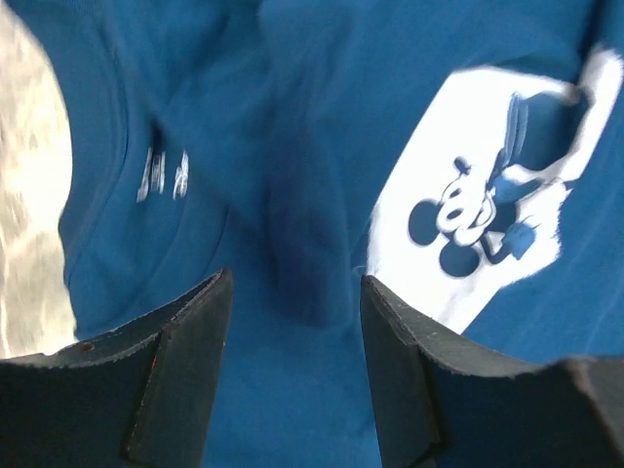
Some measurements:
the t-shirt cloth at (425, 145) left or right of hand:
right
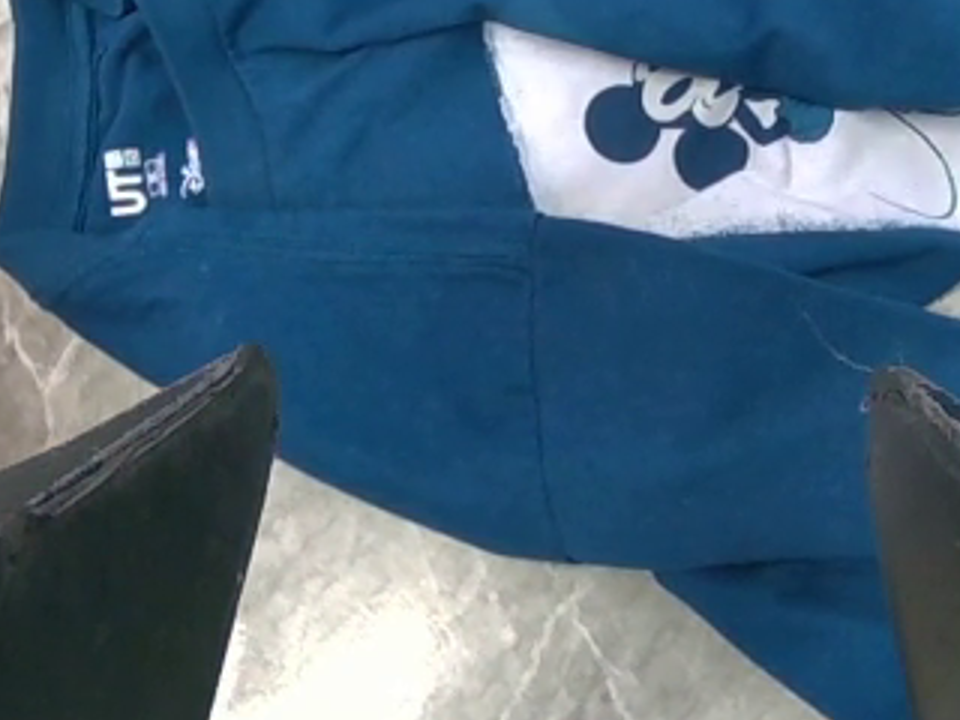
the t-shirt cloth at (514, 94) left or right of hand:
left
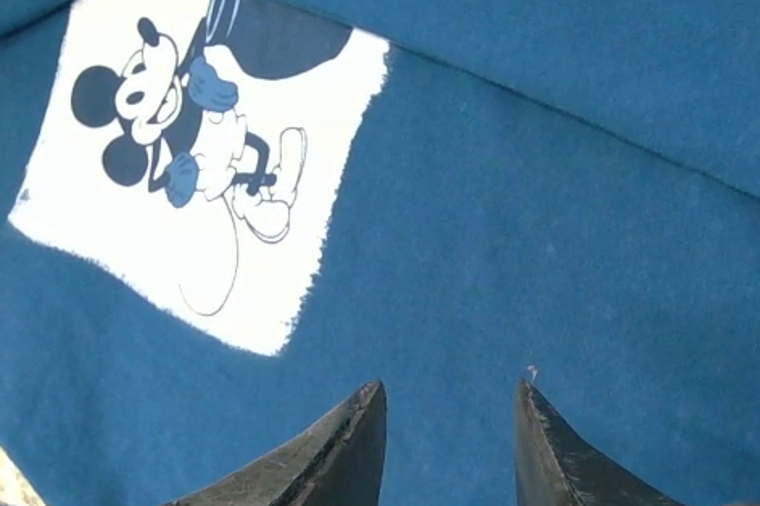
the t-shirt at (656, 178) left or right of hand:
right
